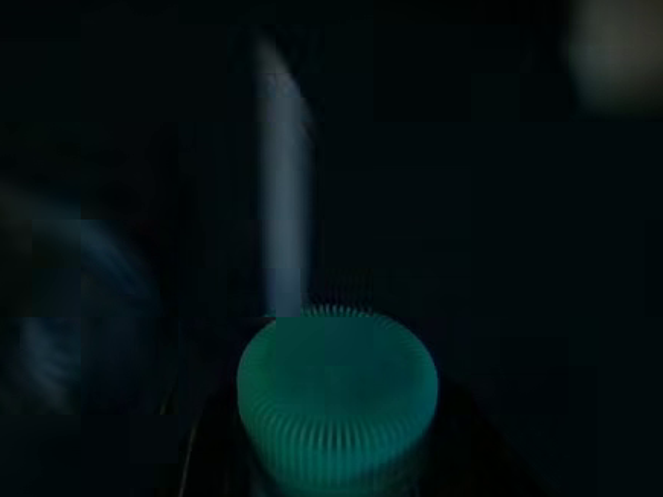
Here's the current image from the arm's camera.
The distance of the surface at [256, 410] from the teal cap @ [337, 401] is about 10 mm.
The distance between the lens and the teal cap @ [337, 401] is 73 mm.
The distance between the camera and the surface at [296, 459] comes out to 71 mm.
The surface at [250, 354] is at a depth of 85 mm.
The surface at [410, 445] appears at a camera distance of 73 mm.
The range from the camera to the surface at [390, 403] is 74 mm.
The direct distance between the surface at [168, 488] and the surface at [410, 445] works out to 32 mm.
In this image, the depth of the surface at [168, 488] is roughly 77 mm.
